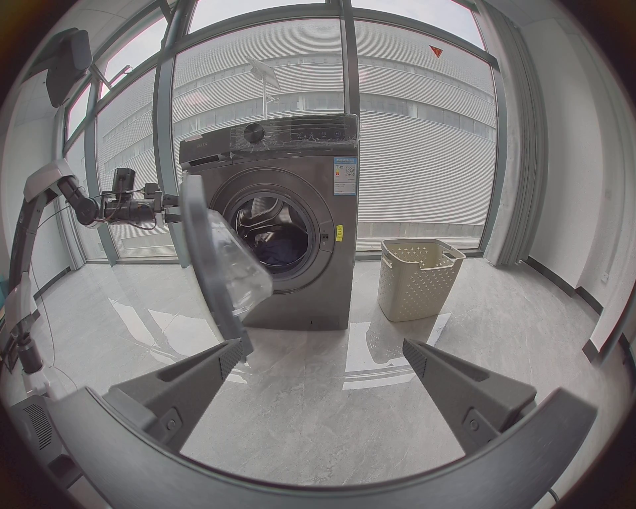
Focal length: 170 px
Give me the range from the camera to point (336,185).
Answer:
483 millimetres
Report the depth value at point (284,247).
Answer:
664 millimetres
Report the depth value at point (379,131).
Answer:
1007 millimetres
Which of these two is further from the camera: point (277,407), point (395,173)?
Answer:
point (395,173)
How far away does point (397,337) sit from the point where this was shot?
Answer:
703 millimetres
Is distance camera to point (407,195) smaller than 500 millimetres?
Answer:
no
Find the real distance, not the image one, between point (336,185) and point (379,131).
Answer:
920 millimetres
how far between point (284,247) and point (397,337)
Answer:
645 millimetres
